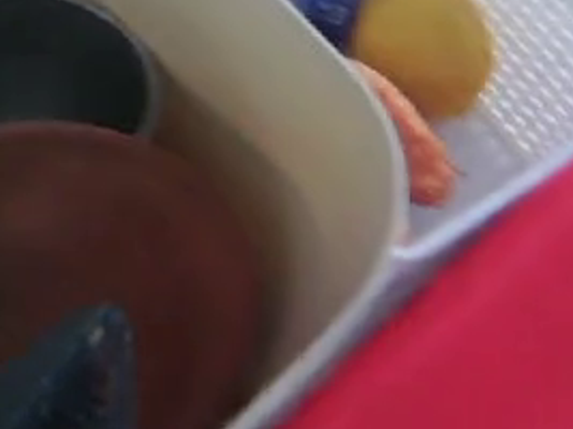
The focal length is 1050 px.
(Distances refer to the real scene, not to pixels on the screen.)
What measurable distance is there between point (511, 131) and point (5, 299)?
23.0cm

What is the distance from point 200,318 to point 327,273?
37 mm

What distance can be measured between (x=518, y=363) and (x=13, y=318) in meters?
0.195

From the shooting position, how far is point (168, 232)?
303 millimetres

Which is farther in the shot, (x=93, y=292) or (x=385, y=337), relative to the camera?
(x=385, y=337)

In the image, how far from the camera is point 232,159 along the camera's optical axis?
32.8 centimetres

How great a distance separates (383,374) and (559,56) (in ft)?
0.474

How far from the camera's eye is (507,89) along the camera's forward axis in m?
0.437

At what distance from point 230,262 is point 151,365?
0.036 metres

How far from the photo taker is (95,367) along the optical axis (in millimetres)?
104

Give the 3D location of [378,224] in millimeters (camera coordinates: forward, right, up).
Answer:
(276, 24, -3)

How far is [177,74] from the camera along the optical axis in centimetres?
33.7

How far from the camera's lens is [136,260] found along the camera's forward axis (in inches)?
11.83

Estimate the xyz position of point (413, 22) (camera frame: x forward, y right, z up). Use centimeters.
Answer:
(41.9, 5.1, 7.7)

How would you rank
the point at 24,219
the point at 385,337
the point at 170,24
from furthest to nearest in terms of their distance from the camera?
the point at 385,337 > the point at 170,24 > the point at 24,219

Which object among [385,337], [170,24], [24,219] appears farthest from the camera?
[385,337]

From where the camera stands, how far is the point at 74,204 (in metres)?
0.295

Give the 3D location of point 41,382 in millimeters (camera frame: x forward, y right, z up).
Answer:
(98, -22, -15)

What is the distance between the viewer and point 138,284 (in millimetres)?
300

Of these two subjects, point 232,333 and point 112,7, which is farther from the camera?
point 112,7

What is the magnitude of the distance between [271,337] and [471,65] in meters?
0.163

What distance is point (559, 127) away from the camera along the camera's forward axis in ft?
1.380

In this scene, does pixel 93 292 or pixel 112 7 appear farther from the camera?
pixel 112 7
